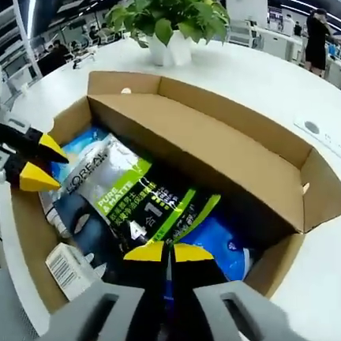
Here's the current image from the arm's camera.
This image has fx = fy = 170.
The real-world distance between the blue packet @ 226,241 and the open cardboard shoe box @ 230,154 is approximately 74 mm.
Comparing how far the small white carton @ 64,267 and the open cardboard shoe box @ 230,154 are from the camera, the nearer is the small white carton.
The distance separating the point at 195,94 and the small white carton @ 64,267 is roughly 295 mm.
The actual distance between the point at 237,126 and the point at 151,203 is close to 176 mm.
